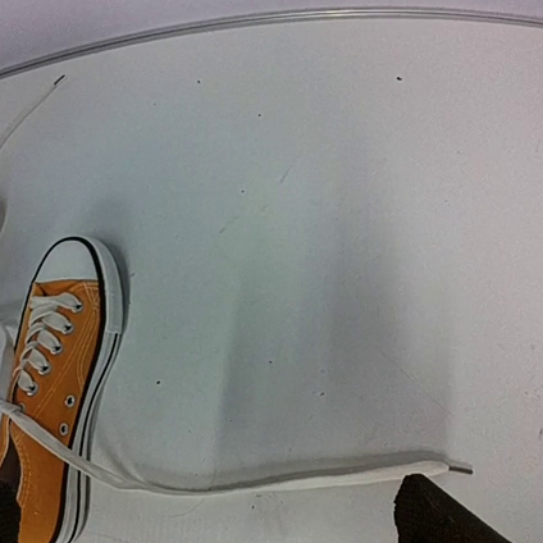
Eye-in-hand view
Whether the orange canvas shoe at (67,346) is to the gripper's right. nope
How far forward, along the gripper's axis, is the orange canvas shoe at (67,346) from the tips of the jaws? Reply in plain English. The orange canvas shoe at (67,346) lies ahead of the gripper tips, along the gripper axis, by 179 millimeters.
